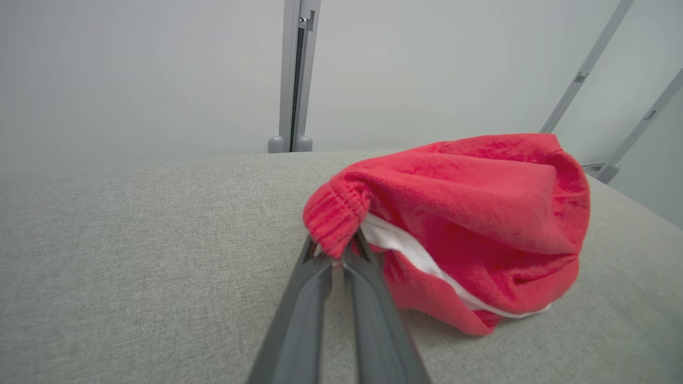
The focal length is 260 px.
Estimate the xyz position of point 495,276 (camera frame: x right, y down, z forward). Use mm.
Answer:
(90, 43, 153)

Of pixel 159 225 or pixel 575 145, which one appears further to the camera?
pixel 575 145

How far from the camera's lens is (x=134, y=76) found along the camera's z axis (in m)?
0.447

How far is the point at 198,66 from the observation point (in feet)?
1.571

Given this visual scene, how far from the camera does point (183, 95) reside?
49.7 centimetres

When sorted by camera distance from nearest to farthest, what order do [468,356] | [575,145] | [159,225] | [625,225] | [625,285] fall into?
[468,356], [159,225], [625,285], [625,225], [575,145]

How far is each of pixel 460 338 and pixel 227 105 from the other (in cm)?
56.9

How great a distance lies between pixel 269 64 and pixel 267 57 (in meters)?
0.013

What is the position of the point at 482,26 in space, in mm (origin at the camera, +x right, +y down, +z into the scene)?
(349, -439, 640)

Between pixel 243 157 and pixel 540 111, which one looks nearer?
pixel 243 157

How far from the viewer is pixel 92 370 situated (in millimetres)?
114

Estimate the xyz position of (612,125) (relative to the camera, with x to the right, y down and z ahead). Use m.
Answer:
(1.106, -0.317, 1.024)

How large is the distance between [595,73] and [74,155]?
1504mm

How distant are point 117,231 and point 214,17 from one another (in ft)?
1.425

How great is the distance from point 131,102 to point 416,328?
594mm

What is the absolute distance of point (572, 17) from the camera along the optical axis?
2.368 feet

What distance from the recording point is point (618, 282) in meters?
0.225

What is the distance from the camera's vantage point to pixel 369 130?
2.347ft

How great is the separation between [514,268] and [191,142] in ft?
2.002

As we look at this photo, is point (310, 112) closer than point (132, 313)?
No

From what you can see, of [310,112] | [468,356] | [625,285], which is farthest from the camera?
[310,112]

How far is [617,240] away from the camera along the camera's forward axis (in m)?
0.288

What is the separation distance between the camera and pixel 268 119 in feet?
1.953
